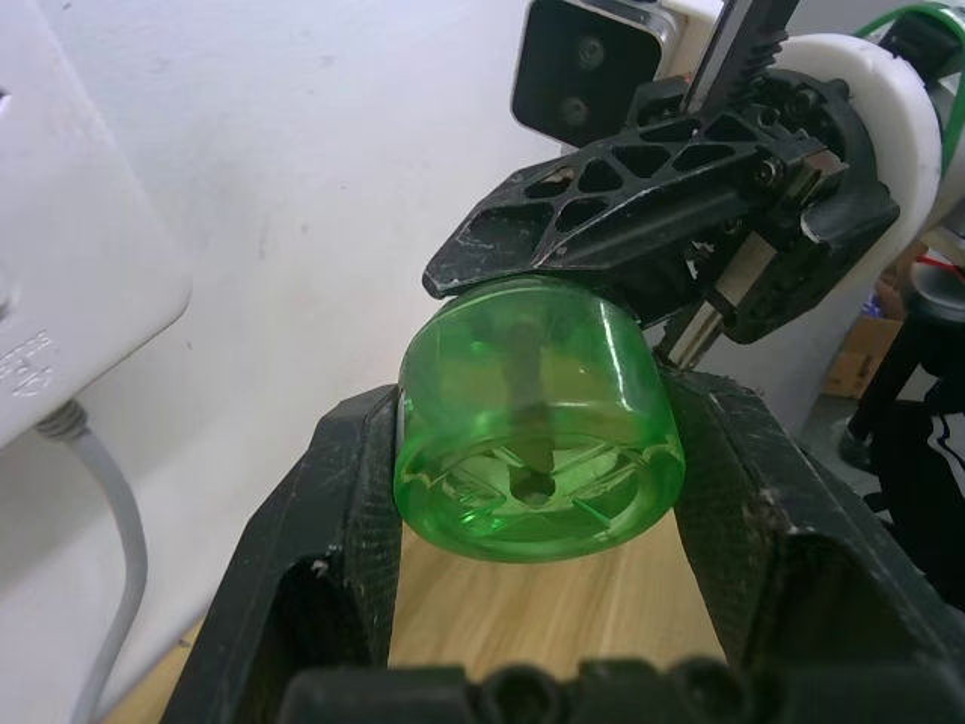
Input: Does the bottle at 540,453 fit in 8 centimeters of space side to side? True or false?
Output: true
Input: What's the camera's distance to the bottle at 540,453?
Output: 3.2 inches.
